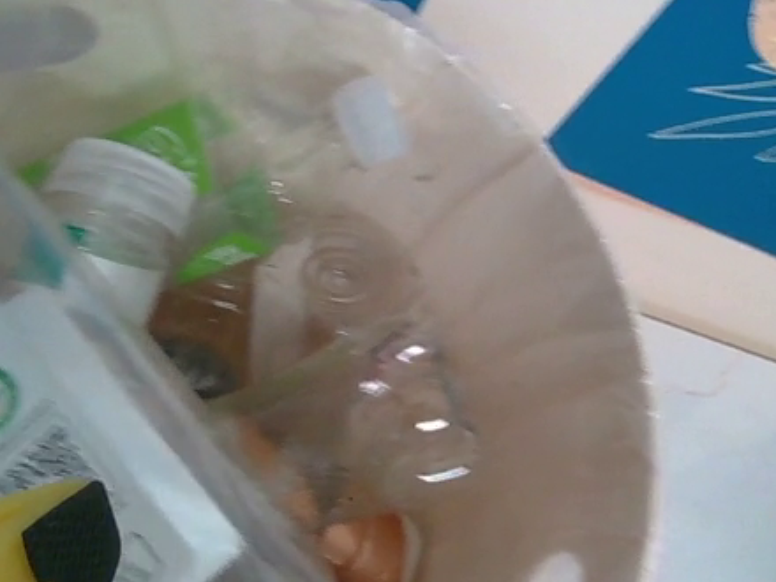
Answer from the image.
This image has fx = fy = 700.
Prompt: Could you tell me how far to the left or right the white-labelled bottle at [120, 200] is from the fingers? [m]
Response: 0.108 m left

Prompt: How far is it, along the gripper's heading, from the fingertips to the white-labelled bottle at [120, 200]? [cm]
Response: 13.9 cm

